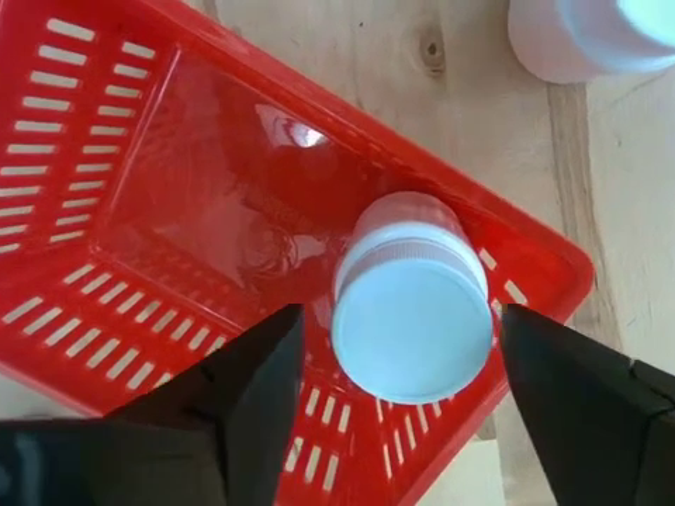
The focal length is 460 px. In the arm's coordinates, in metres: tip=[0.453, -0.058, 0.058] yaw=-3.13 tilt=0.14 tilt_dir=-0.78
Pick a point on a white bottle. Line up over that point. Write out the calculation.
White bottle: at (580, 40)
Going straight down, the gripper lands at: (414, 327)
Gap right in the image ≈ 0.035 m
Gap up in the image ≈ 0.066 m
Image right, in the arm's axes = (cos(yaw), sin(yaw)) = (cos(-3.13), sin(-3.13)) = (-1.000, -0.012)
Image up, in the arm's axes = (-sin(yaw), cos(yaw)) = (0.012, -1.000)
Move = gap right × image right + gap up × image up = 0.035 × (-1.000, -0.012) + 0.066 × (0.012, -1.000) = (-0.034, -0.066) m
Target = tip + move = (0.453, -0.058) + (-0.034, -0.066) = (0.419, -0.124) m
Distance to move = √((-0.034)² + (-0.066)²) = 0.074 m
Lined up already (within 0.02 m)? 0.074 ≥ 0.02, so no
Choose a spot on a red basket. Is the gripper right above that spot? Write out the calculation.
Red basket: at (162, 174)
Going straight down, the gripper lands at: (414, 327)
Gap right in the image ≈ -0.093 m
Gap up in the image ≈ 0.030 m
Image right, in the arm's axes = (cos(yaw), sin(yaw)) = (cos(-3.13), sin(-3.13)) = (-1.000, -0.012)
Image up, in the arm's axes = (-sin(yaw), cos(yaw)) = (0.012, -1.000)
Move = gap right × image right + gap up × image up = -0.093 × (-1.000, -0.012) + 0.030 × (0.012, -1.000) = (0.093, -0.029) m
Target = tip + move = (0.453, -0.058) + (0.093, -0.029) = (0.546, -0.087) m
Distance to move = √(0.093² + (-0.029)²) = 0.097 m
Lined up (within 0.02 m)? 0.097 ≥ 0.02, so no
